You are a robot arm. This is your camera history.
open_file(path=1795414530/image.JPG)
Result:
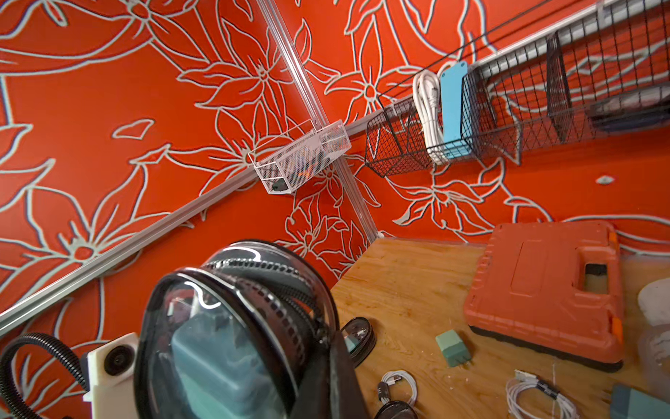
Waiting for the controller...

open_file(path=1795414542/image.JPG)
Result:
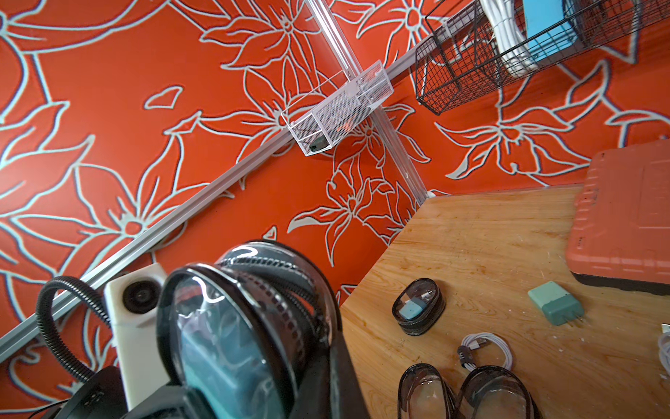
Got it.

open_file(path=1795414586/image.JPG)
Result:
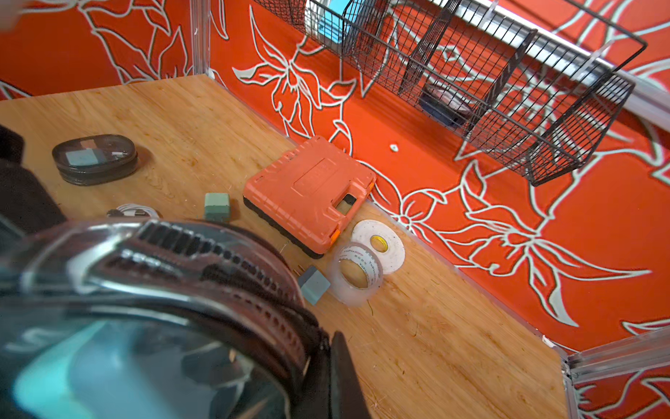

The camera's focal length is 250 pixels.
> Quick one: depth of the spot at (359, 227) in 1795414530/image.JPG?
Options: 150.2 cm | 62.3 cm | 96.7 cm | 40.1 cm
96.7 cm
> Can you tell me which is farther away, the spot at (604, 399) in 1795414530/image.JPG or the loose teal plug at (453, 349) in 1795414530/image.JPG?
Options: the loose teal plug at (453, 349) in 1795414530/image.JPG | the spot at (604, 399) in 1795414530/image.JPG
the loose teal plug at (453, 349) in 1795414530/image.JPG
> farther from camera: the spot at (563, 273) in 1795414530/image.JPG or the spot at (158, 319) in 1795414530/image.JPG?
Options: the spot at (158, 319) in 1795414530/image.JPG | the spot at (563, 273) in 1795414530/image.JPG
the spot at (563, 273) in 1795414530/image.JPG
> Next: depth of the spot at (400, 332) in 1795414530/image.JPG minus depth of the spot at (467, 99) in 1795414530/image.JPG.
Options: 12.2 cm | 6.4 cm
12.2 cm
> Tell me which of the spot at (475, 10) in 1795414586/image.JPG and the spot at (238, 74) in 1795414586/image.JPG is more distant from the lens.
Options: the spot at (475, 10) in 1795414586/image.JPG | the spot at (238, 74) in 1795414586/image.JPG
the spot at (238, 74) in 1795414586/image.JPG
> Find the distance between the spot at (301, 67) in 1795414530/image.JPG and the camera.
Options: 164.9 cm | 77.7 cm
77.7 cm
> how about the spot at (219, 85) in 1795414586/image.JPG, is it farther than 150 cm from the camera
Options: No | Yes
No
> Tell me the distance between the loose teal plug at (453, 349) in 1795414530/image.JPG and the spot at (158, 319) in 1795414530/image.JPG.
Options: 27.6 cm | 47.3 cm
47.3 cm
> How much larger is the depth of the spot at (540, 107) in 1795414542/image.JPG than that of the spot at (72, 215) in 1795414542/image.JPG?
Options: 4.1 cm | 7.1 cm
7.1 cm
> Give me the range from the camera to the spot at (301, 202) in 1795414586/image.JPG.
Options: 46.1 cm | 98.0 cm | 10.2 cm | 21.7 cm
46.1 cm
